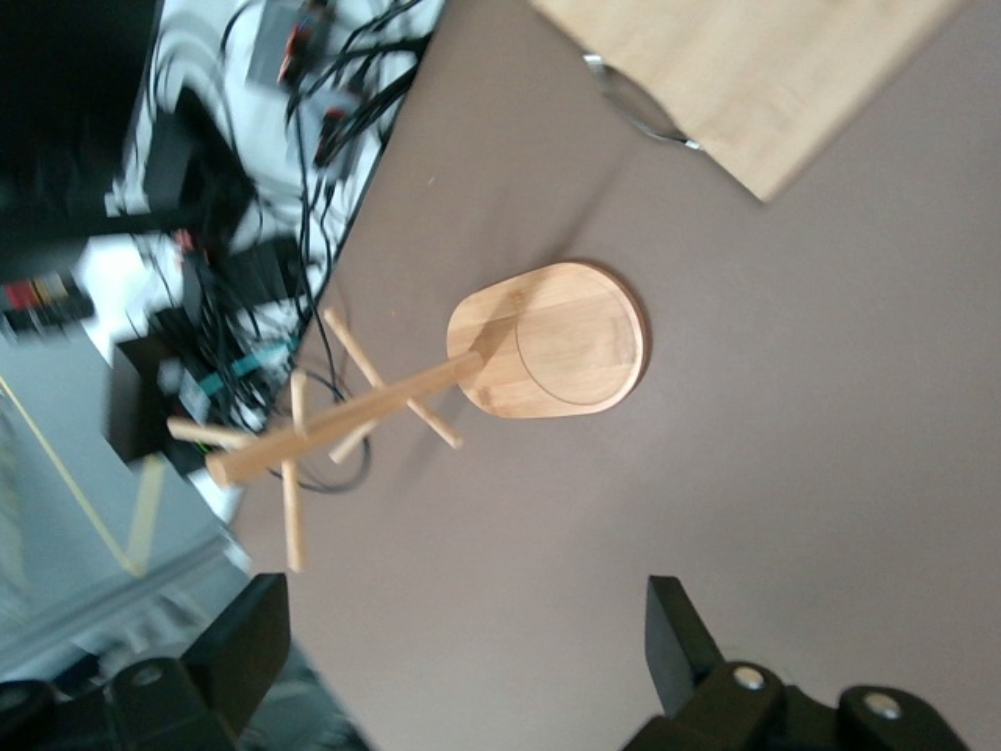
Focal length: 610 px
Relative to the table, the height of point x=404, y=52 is 0 inches.
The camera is 18 inches above the table.
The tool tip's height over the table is 14 inches.
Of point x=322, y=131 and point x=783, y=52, point x=322, y=131 is higher.
